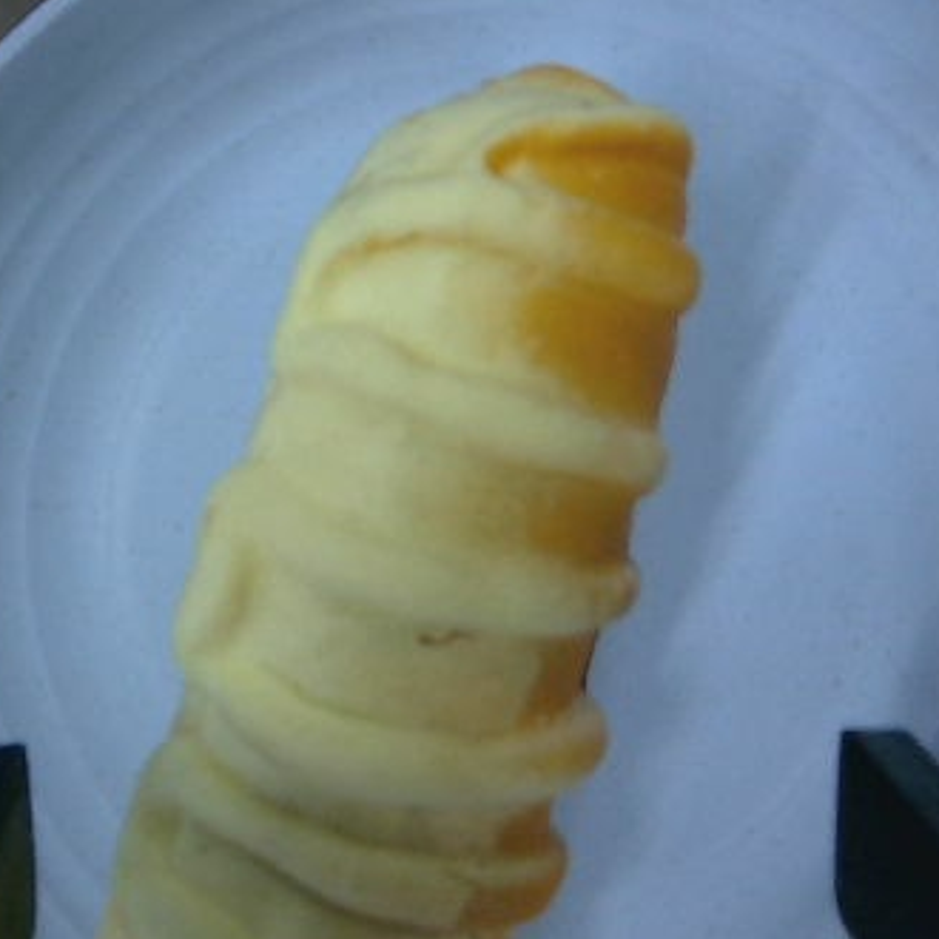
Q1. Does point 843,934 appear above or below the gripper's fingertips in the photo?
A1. below

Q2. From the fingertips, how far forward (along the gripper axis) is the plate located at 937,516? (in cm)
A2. 3.7 cm

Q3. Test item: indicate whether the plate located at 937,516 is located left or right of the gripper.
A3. right

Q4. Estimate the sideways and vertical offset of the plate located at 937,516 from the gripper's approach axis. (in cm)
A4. 7.8 cm right; 2.1 cm up

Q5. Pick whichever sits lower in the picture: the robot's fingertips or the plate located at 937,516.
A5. the robot's fingertips

